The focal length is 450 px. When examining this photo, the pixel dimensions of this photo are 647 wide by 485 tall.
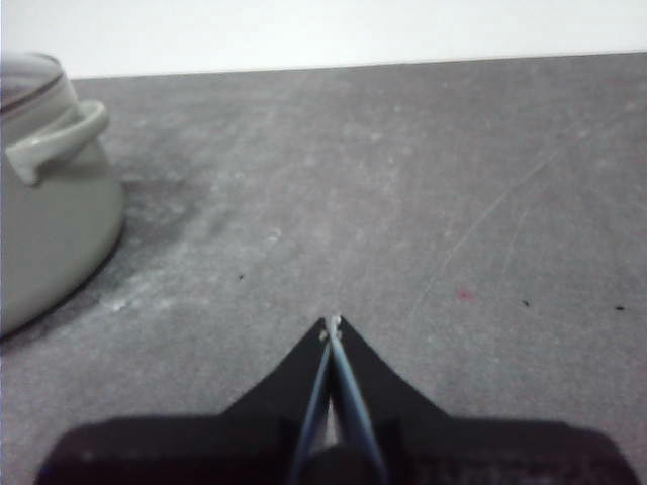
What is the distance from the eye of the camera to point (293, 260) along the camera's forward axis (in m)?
0.347

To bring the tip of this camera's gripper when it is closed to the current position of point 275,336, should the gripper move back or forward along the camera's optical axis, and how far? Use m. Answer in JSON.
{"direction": "forward", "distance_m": 0.153}

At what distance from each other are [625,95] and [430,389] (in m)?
0.478

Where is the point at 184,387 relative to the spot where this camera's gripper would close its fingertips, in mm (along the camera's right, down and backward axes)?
(-84, 58, -129)

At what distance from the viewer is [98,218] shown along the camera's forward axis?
33.1cm

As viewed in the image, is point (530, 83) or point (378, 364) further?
point (530, 83)

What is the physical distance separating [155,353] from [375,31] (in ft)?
2.011

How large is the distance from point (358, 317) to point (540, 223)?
0.543 feet

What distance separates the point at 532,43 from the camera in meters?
0.679

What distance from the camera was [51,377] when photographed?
27.8 centimetres

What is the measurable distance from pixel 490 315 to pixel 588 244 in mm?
105

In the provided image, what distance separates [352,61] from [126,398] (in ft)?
2.103

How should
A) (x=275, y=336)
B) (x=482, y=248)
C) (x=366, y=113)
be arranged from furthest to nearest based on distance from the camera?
(x=366, y=113)
(x=482, y=248)
(x=275, y=336)

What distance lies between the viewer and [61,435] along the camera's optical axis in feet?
0.803

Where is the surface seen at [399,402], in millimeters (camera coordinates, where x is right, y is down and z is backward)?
(13, 30, -84)

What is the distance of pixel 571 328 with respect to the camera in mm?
267

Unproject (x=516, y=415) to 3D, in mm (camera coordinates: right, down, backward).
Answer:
(92, 87, -228)

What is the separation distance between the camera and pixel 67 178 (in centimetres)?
29.7

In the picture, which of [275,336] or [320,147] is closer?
[275,336]

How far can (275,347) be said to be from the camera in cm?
27.9

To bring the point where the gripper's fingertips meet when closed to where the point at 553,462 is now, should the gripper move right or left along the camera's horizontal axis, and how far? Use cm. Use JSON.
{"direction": "right", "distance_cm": 2.6}

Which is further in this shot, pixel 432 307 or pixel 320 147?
pixel 320 147

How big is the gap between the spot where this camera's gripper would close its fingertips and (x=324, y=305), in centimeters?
17.1

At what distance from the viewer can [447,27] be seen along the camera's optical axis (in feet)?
2.270

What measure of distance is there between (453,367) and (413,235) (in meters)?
0.125

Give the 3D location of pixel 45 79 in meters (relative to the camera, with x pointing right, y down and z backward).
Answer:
(-0.191, -0.108, -0.306)

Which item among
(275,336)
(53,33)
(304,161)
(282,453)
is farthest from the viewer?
(53,33)
